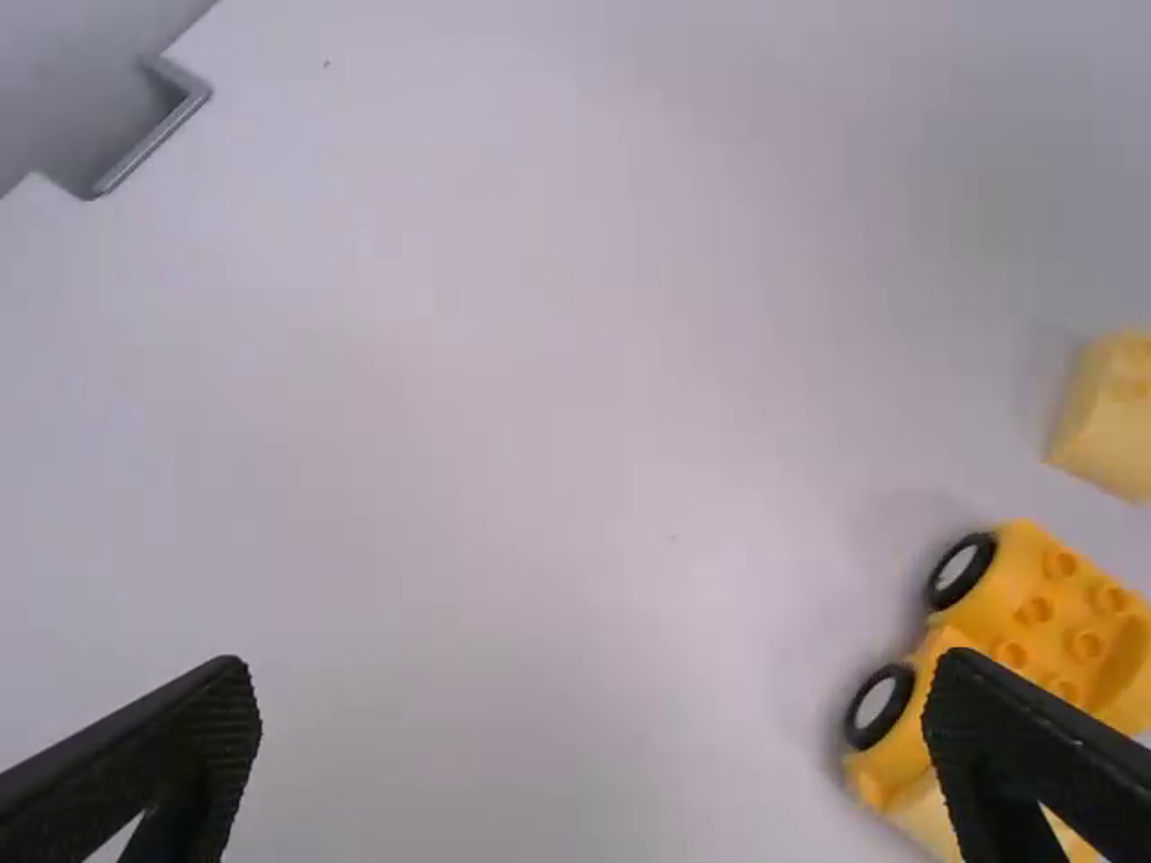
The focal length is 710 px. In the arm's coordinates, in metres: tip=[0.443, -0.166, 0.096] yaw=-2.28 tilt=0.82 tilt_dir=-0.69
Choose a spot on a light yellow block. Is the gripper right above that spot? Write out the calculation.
Light yellow block: at (1101, 444)
Spot straight below the gripper: (602, 700)
Gap right in the image ≈ 0.160 m
Gap up in the image ≈ 0.075 m
Image right, in the arm's axes = (cos(yaw), sin(yaw)) = (cos(-2.28), sin(-2.28)) = (-0.651, -0.759)
Image up, in the arm's axes = (-sin(yaw), cos(yaw)) = (0.759, -0.651)
Move = gap right × image right + gap up × image up = 0.160 × (-0.651, -0.759) + 0.075 × (0.759, -0.651) = (-0.047, -0.170) m
New position = tip + move = (0.443, -0.166) + (-0.047, -0.170) = (0.396, -0.336) m
Length of the move = √((-0.047)² + (-0.170)²) = 0.176 m
Lined up (within 0.02 m)? 0.176 ≥ 0.02, so no
